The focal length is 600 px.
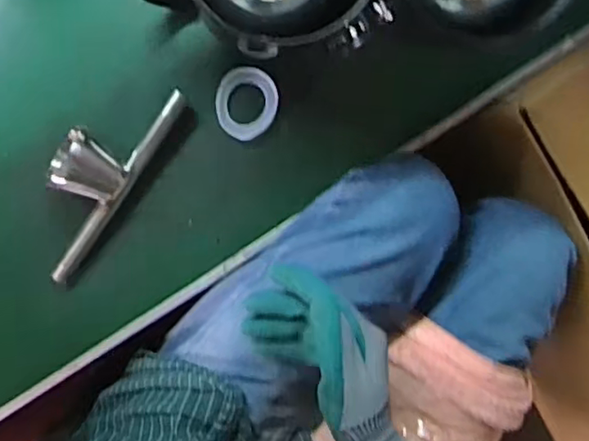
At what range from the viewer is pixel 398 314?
552mm

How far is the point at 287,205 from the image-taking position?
572mm

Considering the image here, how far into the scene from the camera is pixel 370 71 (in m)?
0.55

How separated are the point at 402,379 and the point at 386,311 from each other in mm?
66

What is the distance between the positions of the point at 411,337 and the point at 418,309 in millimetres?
28

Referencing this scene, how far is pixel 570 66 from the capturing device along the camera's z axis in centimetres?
60.4

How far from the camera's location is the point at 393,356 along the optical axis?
0.57 metres

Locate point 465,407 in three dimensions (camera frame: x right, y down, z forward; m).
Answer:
(0.148, 0.162, 0.531)

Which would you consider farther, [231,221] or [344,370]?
[231,221]

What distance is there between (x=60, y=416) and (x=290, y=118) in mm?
405

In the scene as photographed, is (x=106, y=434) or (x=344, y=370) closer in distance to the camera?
(x=344, y=370)

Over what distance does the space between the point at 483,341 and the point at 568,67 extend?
0.28 meters

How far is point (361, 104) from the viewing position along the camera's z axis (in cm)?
56.1

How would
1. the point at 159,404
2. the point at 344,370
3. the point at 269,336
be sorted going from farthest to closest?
the point at 159,404, the point at 269,336, the point at 344,370

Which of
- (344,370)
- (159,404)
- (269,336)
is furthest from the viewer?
(159,404)

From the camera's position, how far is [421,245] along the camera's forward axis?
1.685 ft

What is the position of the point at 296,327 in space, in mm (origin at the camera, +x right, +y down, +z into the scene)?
(1, 86, 486)

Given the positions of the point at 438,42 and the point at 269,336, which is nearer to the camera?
the point at 269,336

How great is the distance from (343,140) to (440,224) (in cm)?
12.2

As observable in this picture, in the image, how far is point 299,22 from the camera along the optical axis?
40.6cm

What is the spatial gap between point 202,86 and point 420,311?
0.29 meters

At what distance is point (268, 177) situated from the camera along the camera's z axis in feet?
1.85

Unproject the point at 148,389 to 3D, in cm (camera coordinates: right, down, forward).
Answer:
(-13.6, 15.9, 55.6)
